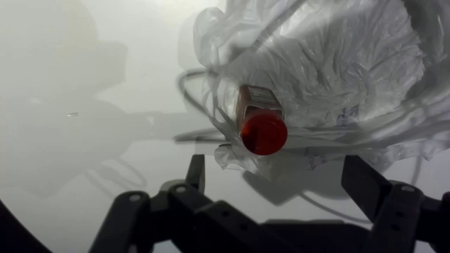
Q: Does the width of the red cap at <263, 129> fall short of 3 centimeters?
A: no
Q: When the red cap at <263, 129> is moved to the plastic bag at <346, 55>, does it go right or left in the photo?
A: right
Q: in the image, relative to the red-capped bottle, is the plastic bag at <346, 55> left or right?
A: right
